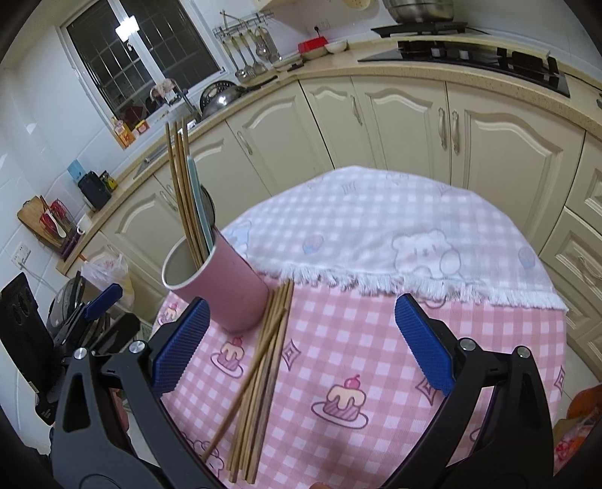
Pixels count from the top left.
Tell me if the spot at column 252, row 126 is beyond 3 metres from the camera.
No

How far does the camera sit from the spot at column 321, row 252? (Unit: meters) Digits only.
0.295

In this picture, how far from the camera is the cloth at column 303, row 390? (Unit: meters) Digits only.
0.190

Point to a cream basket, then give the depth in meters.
Not visible

